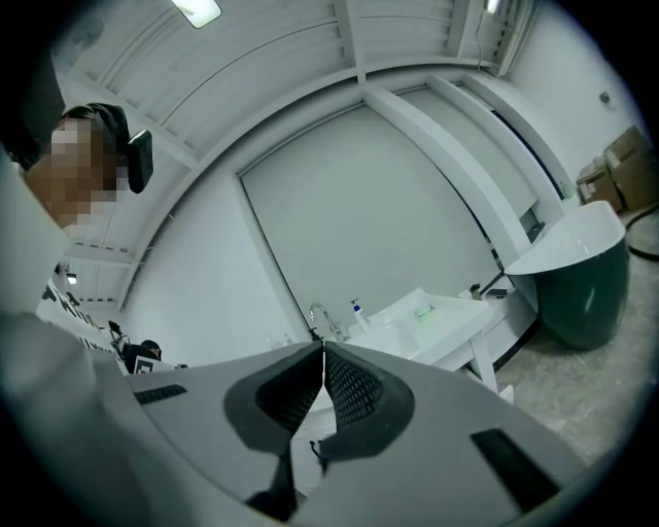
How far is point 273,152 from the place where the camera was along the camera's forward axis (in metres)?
1.287

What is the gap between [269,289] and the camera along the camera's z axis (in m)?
0.955

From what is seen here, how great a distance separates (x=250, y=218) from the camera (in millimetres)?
1170

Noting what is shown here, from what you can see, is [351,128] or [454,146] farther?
[351,128]

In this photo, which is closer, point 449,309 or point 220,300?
point 449,309

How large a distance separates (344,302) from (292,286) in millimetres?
387

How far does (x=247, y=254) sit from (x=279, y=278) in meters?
0.283

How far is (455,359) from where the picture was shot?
1.037 ft

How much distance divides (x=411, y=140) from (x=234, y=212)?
5.238 feet

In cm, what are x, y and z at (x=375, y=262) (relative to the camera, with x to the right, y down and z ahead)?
(31.6, -1.1, 101.4)

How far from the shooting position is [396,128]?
106.8cm

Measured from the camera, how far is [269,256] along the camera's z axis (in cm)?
114.3

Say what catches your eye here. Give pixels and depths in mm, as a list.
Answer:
- sink (427, 313): 514 mm

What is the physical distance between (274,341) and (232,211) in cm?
102.1

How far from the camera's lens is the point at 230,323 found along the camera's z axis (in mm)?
1006

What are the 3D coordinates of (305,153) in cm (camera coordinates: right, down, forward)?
(-20.2, -99.1, 121.2)

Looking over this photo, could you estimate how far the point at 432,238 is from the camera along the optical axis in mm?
949

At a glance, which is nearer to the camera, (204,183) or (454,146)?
(454,146)
